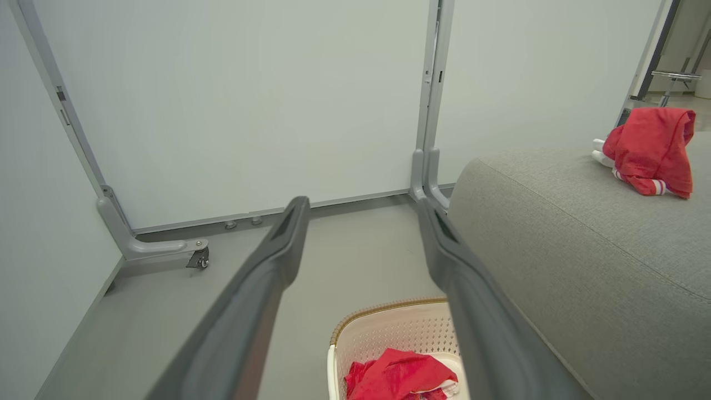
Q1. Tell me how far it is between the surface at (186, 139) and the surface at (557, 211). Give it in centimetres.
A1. about 88.7cm

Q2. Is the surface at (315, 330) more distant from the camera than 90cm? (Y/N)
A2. N

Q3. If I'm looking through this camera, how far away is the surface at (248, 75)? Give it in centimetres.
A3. about 72.3cm

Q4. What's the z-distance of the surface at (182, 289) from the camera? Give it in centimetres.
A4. about 72.8cm

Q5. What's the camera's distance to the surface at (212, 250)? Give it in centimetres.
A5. about 85.9cm

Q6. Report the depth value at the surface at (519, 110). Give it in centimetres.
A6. about 102.5cm

